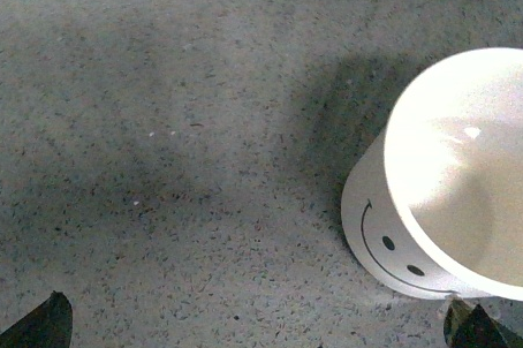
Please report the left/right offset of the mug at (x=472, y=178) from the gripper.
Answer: right by 131 mm
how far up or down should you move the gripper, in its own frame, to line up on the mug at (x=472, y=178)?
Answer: down by 36 mm
